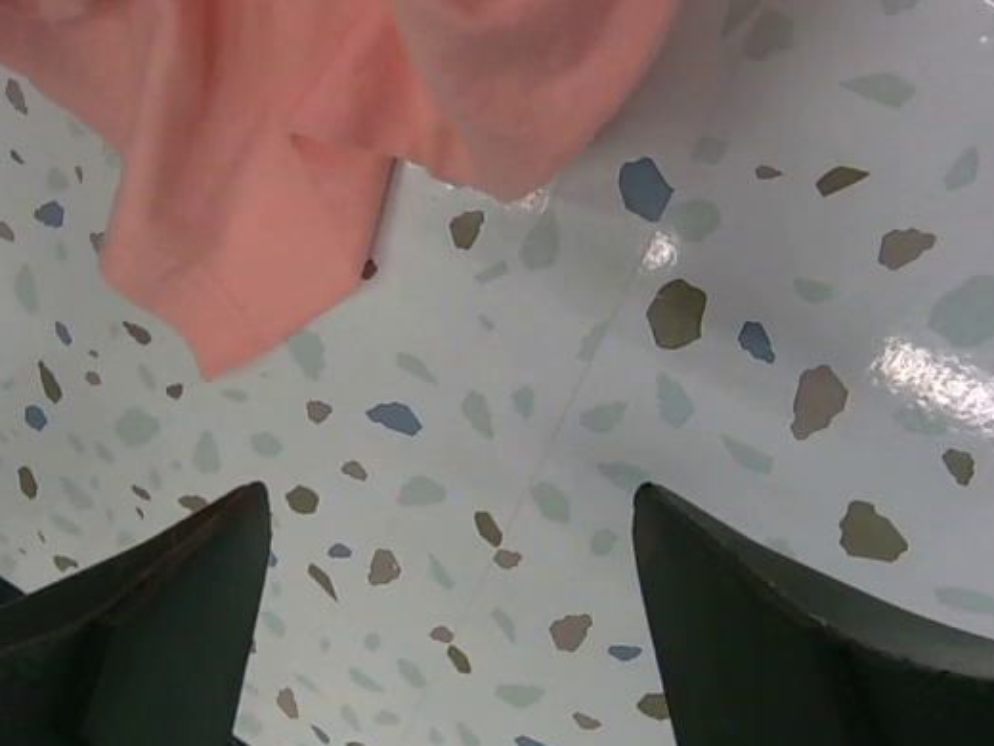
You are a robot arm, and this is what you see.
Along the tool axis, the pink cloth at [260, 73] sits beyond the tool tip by 122 millimeters.
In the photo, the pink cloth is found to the left of the gripper.
